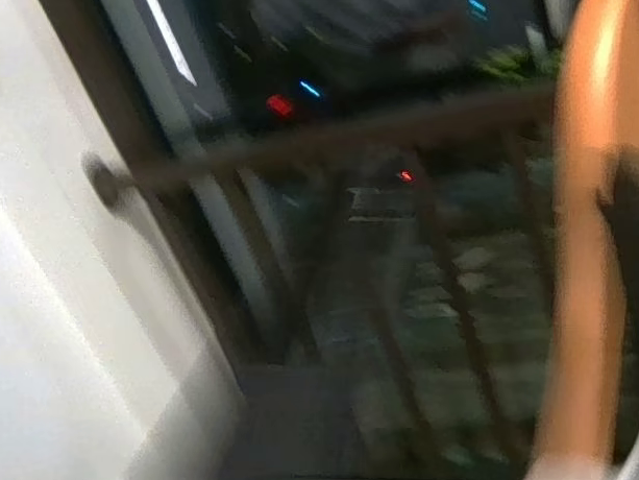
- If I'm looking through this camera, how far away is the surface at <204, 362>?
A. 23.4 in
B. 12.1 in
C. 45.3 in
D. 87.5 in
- C.
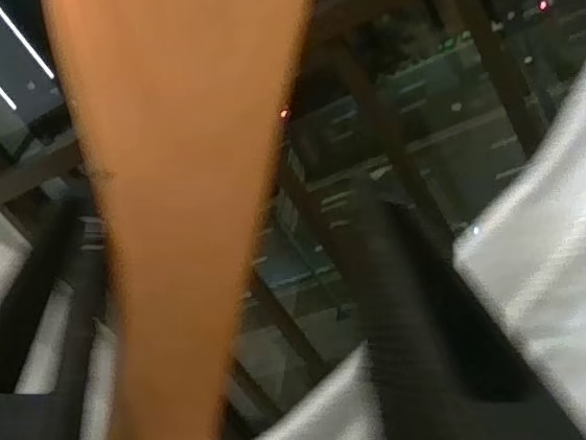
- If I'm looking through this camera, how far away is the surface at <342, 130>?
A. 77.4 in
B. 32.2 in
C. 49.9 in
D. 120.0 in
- B.
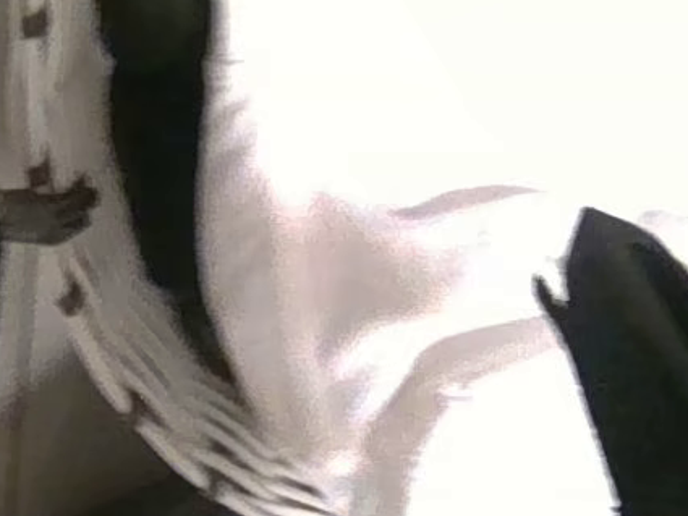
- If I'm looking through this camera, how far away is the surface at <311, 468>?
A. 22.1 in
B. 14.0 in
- B.
